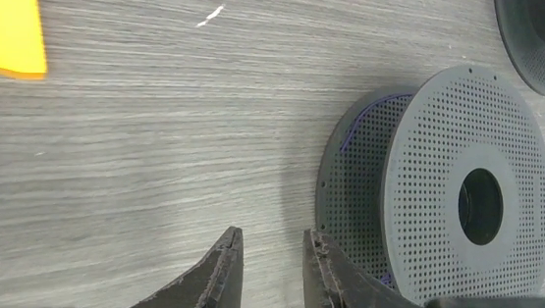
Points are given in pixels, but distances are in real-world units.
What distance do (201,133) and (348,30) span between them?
0.479ft

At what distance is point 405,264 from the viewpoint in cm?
24.5

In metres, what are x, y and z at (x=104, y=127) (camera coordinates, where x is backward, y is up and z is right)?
(-0.230, 0.014, -0.089)

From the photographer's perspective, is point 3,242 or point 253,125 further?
point 253,125

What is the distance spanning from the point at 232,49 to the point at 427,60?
0.623ft

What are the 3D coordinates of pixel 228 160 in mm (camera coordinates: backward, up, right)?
(-265, -4, -27)

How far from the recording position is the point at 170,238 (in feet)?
0.794

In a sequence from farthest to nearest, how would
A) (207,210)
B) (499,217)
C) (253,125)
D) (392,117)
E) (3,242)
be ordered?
(392,117) → (499,217) → (253,125) → (207,210) → (3,242)

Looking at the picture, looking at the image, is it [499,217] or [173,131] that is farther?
[499,217]

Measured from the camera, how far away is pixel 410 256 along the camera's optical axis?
0.247 m

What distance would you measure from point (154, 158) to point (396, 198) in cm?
14.1

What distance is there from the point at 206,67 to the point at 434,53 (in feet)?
0.719

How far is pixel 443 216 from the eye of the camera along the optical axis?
265 millimetres

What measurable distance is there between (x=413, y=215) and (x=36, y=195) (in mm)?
206

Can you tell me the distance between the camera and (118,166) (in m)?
0.231

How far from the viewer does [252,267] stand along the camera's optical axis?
0.267 m

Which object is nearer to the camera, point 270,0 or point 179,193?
point 179,193

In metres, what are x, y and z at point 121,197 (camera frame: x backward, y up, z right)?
(-0.231, -0.024, -0.081)

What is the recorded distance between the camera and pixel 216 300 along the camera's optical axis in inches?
3.18

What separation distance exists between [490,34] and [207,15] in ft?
1.000

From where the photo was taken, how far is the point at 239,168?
0.882ft

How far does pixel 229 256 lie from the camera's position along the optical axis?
0.363 feet

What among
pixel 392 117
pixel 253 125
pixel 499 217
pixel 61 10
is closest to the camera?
pixel 61 10
